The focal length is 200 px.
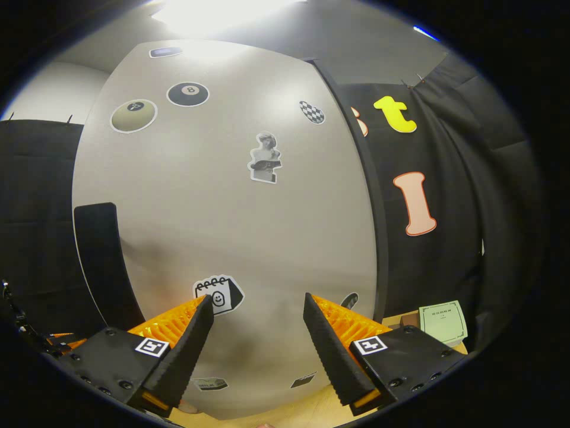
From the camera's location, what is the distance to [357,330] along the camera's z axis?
8.4 cm

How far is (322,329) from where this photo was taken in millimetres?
94

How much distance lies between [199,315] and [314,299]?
8.6 cm

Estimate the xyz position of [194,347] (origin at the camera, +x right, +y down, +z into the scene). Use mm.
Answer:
(-48, 89, 73)

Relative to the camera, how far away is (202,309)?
108 mm

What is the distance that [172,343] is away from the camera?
0.060m

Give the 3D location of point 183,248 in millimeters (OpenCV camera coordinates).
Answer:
(-79, 31, 129)

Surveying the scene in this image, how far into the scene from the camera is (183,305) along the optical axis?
4.18 inches

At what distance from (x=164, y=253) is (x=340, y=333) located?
0.137 meters

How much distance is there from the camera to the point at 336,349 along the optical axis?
6.7 centimetres

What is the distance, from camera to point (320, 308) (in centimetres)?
11.5

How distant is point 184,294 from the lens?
12.2cm
